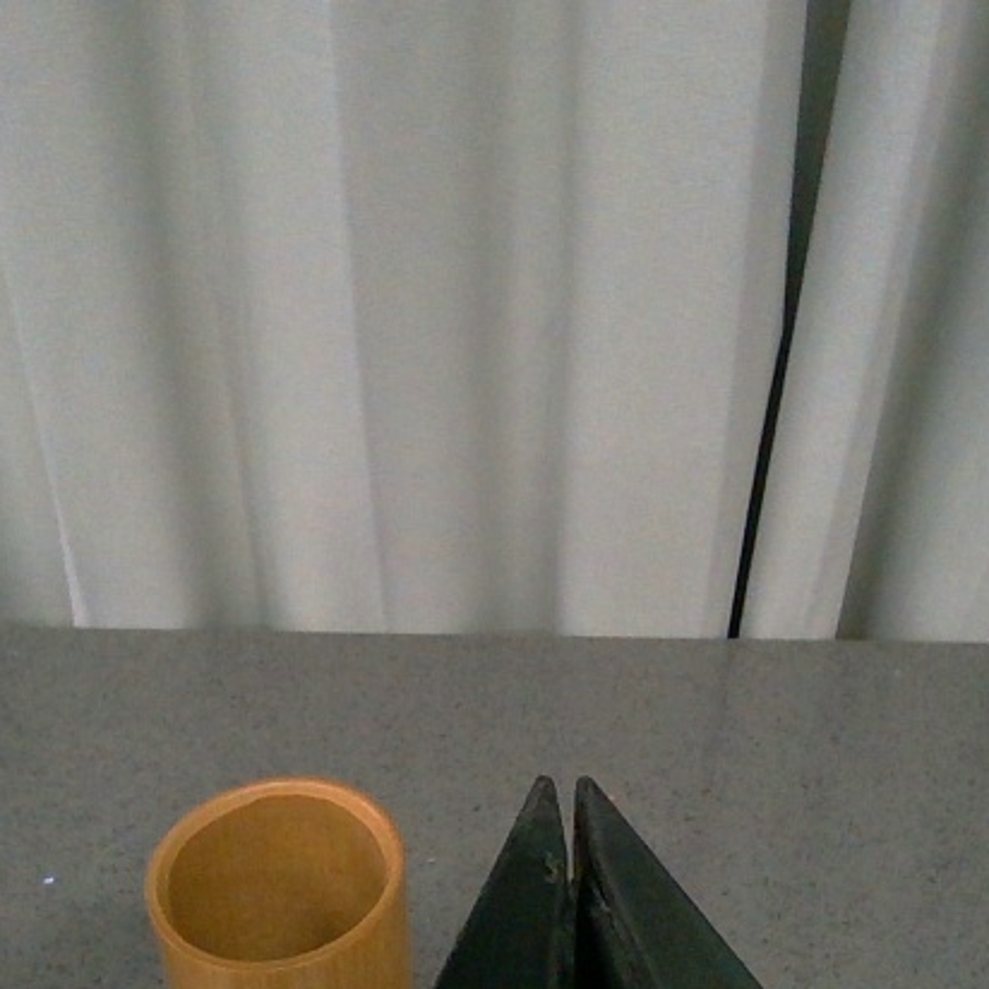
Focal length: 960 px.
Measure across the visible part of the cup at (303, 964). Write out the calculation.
Physical size: about 7.1 cm
Endpoints: (166, 974), (408, 958)
Apparent size = sqrt((408 - 166)^2 + (974 - 958)^2) = 243 px
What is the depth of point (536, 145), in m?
0.513
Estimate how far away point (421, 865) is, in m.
0.465
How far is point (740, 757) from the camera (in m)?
0.536
